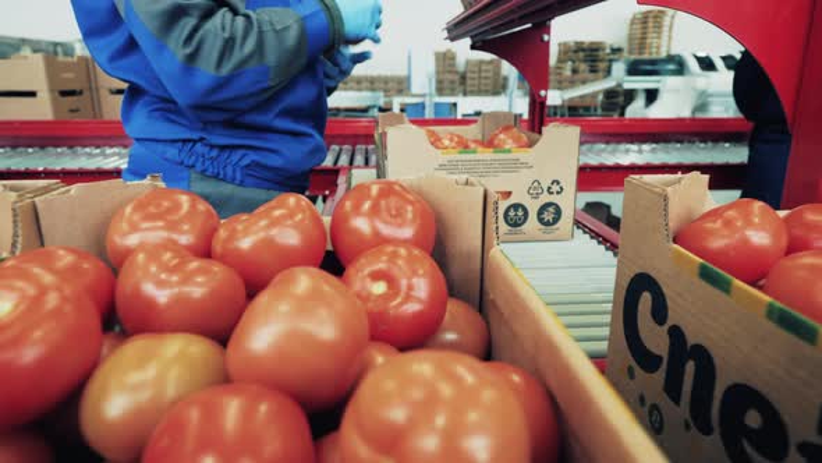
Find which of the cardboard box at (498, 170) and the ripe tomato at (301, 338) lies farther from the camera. cardboard box
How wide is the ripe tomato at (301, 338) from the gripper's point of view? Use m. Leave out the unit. 0.073
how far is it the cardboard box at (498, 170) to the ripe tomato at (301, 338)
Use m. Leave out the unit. 0.548
